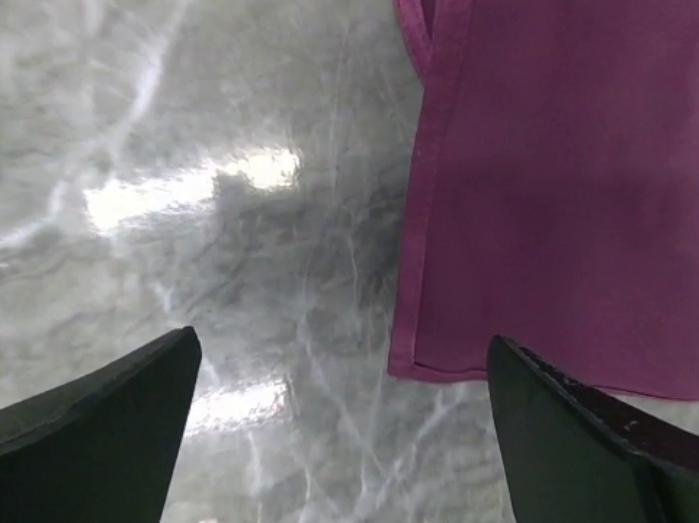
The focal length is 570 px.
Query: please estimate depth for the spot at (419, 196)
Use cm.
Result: approx. 17.4 cm
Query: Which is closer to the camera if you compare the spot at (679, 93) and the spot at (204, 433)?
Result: the spot at (679, 93)
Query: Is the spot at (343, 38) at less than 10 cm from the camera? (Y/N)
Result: N
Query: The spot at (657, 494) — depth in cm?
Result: approx. 6.2 cm
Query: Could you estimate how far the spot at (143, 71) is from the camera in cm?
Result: approx. 17.5 cm
